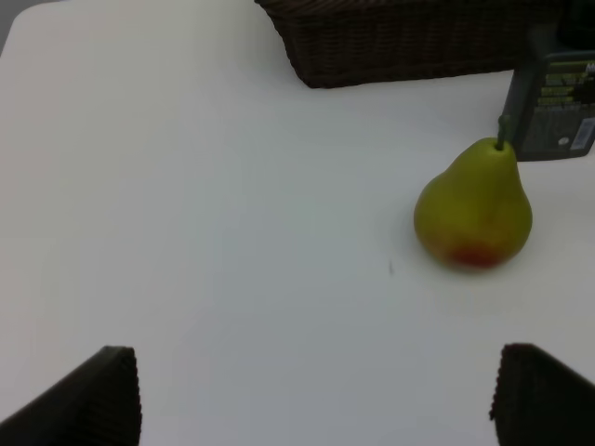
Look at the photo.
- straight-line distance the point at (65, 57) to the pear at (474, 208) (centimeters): 40.1
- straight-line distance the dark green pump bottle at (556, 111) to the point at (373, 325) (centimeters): 19.0
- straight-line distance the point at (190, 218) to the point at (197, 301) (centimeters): 6.8
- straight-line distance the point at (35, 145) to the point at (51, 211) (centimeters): 7.6
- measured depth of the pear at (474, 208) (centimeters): 32.7
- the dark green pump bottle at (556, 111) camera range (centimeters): 38.2
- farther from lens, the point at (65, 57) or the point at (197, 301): point at (65, 57)
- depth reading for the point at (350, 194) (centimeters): 41.0
